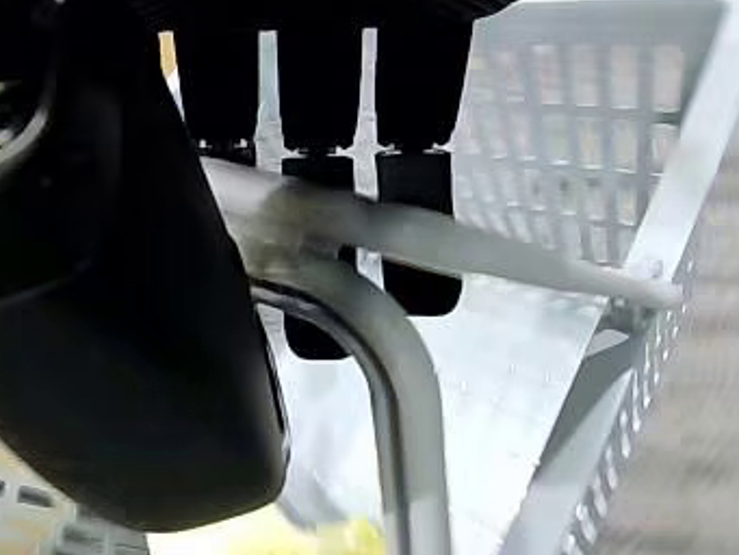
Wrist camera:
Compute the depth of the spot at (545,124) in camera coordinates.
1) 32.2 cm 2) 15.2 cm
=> 1) 32.2 cm
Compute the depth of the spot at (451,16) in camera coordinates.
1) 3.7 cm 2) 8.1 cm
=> 2) 8.1 cm
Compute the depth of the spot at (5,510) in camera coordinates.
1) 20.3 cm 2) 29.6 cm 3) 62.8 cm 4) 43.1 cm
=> 2) 29.6 cm
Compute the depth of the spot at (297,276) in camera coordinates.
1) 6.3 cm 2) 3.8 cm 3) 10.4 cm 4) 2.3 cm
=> 3) 10.4 cm
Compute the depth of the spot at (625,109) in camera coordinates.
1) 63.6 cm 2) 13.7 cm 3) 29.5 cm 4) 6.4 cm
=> 3) 29.5 cm
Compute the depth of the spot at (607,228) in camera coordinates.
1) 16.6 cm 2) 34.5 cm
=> 2) 34.5 cm
